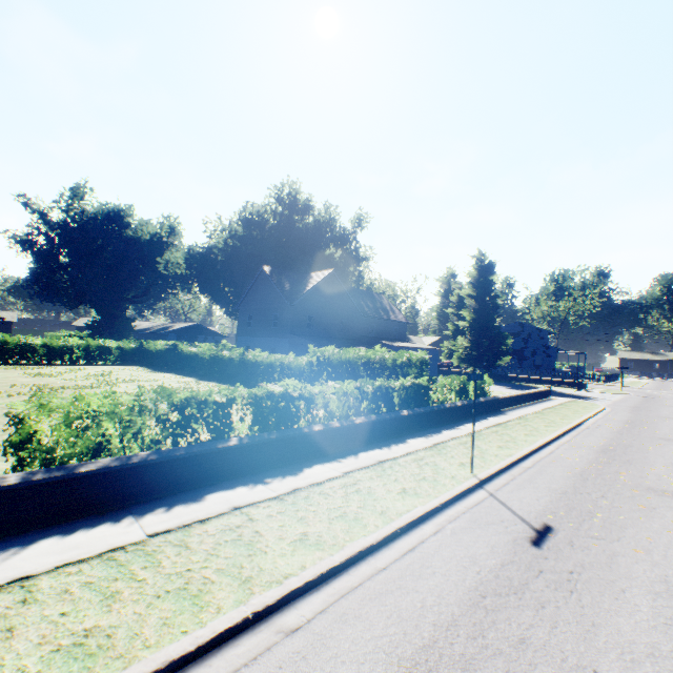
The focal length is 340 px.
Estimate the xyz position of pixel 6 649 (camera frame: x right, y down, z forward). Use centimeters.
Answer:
(-292, 277, 298)

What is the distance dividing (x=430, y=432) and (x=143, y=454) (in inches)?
359

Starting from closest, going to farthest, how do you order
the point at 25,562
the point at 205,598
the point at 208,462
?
the point at 205,598 → the point at 25,562 → the point at 208,462

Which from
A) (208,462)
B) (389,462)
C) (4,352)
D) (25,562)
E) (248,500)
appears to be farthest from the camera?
(4,352)

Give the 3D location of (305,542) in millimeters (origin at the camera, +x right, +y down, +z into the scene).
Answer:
(-448, 2971, 4863)

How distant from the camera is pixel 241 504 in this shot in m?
5.90

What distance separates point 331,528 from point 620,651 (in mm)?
3505

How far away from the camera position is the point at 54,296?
193 ft

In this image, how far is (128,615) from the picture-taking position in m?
3.41

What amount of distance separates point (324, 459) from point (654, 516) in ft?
22.3

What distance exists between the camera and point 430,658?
3.25 m

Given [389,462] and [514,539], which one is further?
[389,462]

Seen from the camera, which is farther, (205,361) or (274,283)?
(274,283)

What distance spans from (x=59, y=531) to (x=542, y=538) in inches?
290

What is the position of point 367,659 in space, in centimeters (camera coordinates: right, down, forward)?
(30, 308, 320)

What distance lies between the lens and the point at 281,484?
684 cm

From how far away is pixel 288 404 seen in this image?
29.1 feet

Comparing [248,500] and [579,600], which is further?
[248,500]

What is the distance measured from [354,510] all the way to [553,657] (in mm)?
3152

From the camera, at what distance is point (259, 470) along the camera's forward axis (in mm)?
7477

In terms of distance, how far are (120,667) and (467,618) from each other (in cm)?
344

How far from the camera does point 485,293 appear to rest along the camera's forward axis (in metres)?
41.5

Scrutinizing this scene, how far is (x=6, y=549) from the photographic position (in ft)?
14.2
